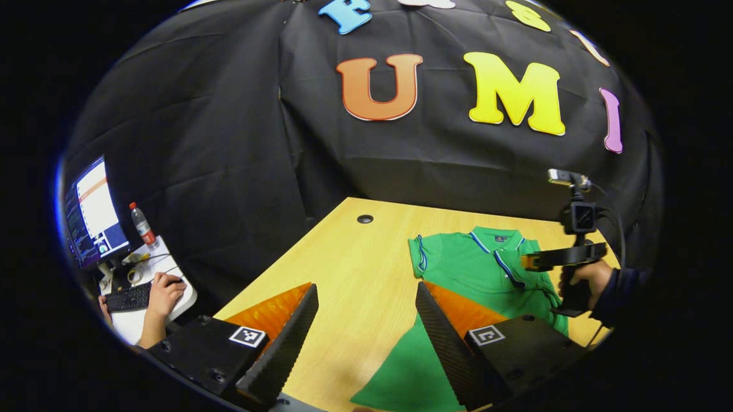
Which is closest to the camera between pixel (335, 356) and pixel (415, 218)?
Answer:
Pixel (335, 356)
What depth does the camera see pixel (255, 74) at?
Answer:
518 millimetres
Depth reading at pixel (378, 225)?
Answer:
620 millimetres
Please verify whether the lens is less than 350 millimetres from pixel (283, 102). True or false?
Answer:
False
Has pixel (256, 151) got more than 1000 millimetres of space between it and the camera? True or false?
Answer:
False
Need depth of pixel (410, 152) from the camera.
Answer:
633 millimetres
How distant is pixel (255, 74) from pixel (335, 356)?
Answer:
957 millimetres
